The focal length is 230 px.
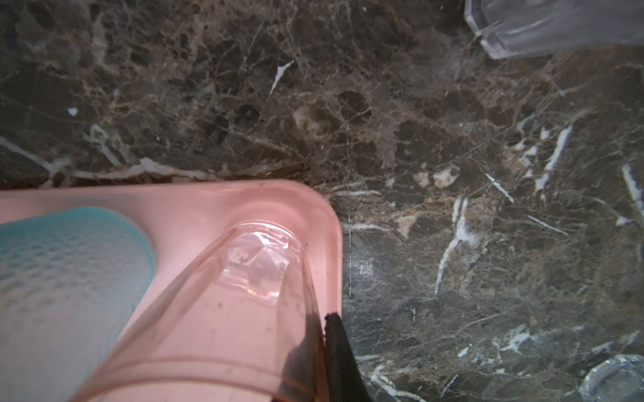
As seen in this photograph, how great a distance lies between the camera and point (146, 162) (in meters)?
0.120

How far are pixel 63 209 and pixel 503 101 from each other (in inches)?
9.66

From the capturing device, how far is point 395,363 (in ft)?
0.605

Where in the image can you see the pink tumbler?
(223,313)

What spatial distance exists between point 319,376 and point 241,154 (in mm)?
101

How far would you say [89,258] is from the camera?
94 millimetres

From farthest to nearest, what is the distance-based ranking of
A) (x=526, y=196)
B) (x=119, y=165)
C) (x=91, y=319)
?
(x=526, y=196) > (x=119, y=165) > (x=91, y=319)

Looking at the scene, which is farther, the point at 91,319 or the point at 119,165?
the point at 119,165

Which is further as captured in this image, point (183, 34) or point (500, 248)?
point (500, 248)

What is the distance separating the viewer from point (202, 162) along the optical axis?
0.122 m

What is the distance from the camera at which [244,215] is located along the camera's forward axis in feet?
0.428

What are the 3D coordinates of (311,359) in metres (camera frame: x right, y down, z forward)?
(-0.003, 0.047, 0.071)

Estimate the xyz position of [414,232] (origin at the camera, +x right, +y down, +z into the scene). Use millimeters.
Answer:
(61, 21, 149)

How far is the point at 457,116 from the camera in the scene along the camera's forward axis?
128 mm

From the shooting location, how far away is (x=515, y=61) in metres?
0.122

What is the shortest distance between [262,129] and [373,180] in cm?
6.8

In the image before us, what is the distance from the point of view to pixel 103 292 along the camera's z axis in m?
0.095

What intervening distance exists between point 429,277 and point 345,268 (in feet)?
0.203
